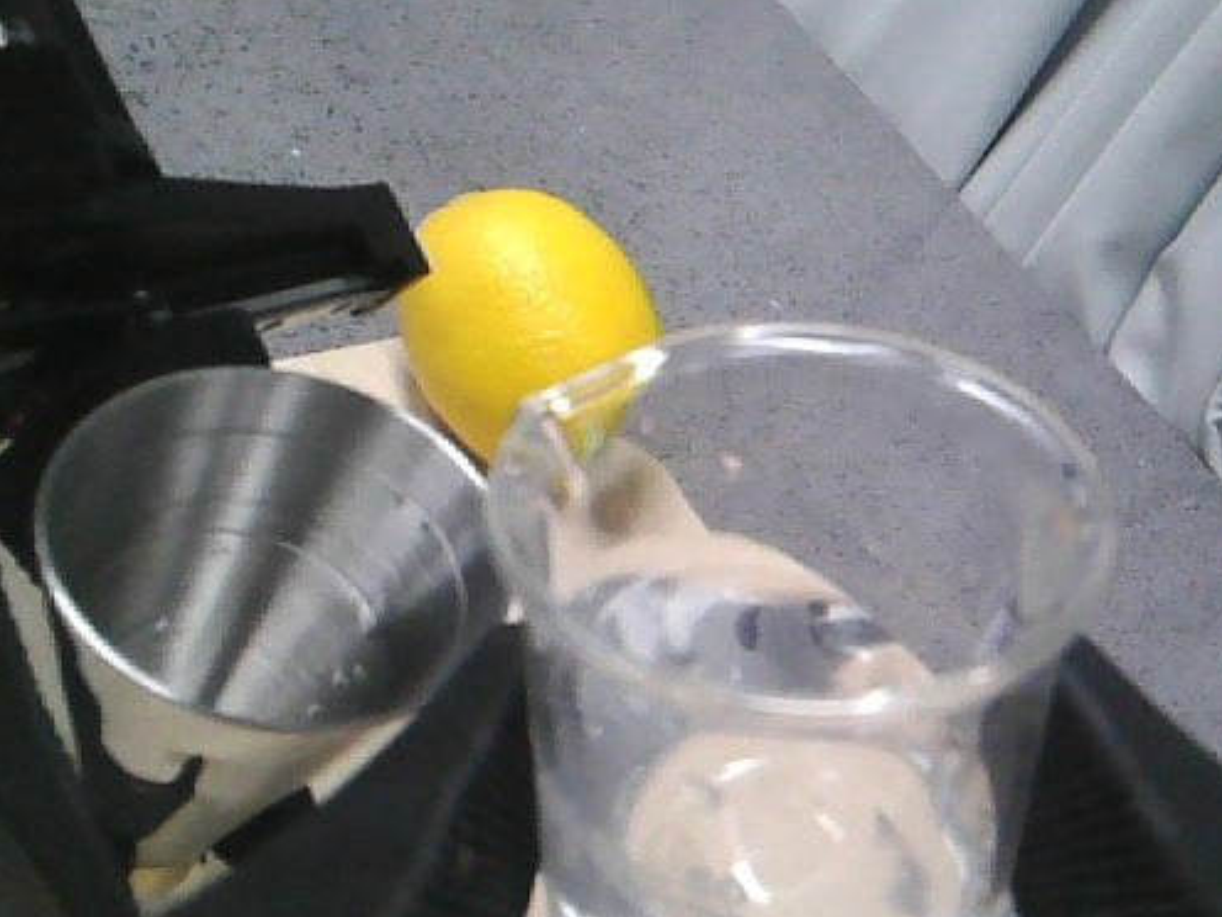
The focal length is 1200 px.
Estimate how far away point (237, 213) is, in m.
0.18
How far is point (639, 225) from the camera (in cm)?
47.8
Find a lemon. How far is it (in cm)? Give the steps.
Position in the image: (533, 297)
Opposite edges: (412, 371), (603, 231)
Apparent size = sqrt((603 - 412)^2 + (371 - 231)^2) = 237 px
Real size: about 6.0 cm
Distance = focal length * real size / apparent size = 1200 * 6.0 / 237 = 30.4 cm
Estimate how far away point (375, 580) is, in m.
0.16
